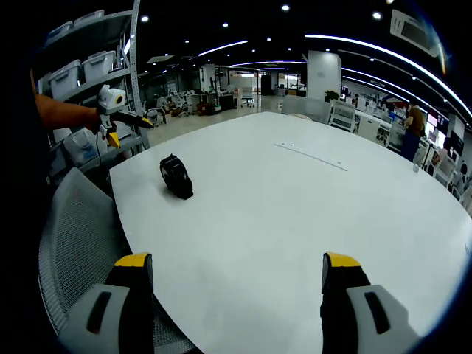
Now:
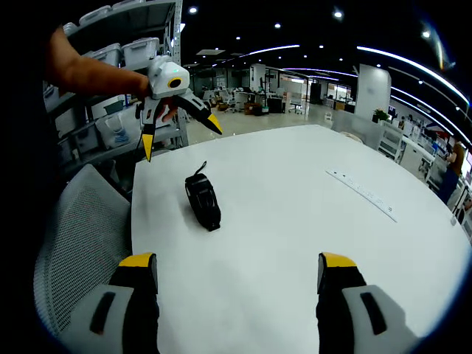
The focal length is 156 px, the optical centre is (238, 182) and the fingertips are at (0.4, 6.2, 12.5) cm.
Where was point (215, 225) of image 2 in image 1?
[189, 194]
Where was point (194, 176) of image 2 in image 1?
[167, 158]
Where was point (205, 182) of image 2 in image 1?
[176, 159]
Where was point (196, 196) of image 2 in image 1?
[171, 170]
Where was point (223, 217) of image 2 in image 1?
[193, 188]
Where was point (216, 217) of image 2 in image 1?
[189, 187]
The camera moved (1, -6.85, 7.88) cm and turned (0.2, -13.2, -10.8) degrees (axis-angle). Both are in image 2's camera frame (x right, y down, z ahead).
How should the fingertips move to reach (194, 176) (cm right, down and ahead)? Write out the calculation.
Match in image 1: (167, 158)
Lens distortion: too large to triangulate
Depth by eye: about 29.7 cm
Right of the camera: about -8.6 cm
Down from the camera: about -1.1 cm
Offset = (right, down, depth) - fingertips = (-8.6, -1.1, 29.7) - (0.4, 6.2, 12.5) = (-9.0, -7.3, 17.2) cm
Between the fingers? no
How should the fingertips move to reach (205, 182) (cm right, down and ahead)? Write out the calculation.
Match in image 1: (176, 159)
Lens distortion: too large to triangulate
Depth by eye: about 27.8 cm
Right of the camera: about -6.0 cm
Down from the camera: about 0.1 cm
Offset = (right, down, depth) - fingertips = (-6.0, 0.1, 27.8) - (0.4, 6.2, 12.5) = (-6.4, -6.1, 15.3) cm
Between the fingers? no
